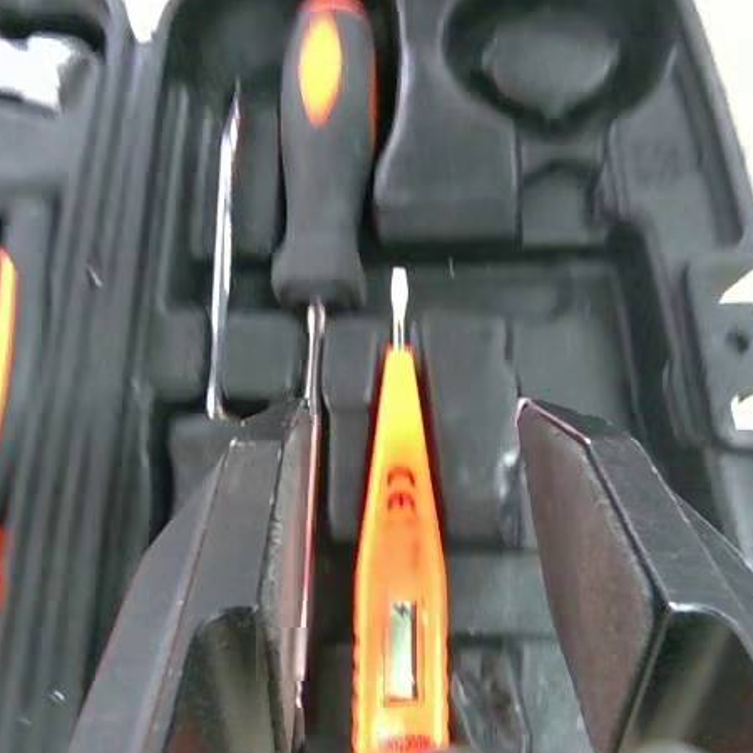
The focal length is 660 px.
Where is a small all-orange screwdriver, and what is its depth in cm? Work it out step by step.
Location: (397, 539)
Edges: (362, 521), (439, 521)
Size in pixels = 439 - 362 = 77 px
Real size ≈ 1.5 cm
Depth = focal length × real size / size in pixels = 660 × 1.5 / 77 = 12.9 cm
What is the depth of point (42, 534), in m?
0.13
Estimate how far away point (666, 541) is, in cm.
7.8
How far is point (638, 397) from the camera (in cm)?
15.0
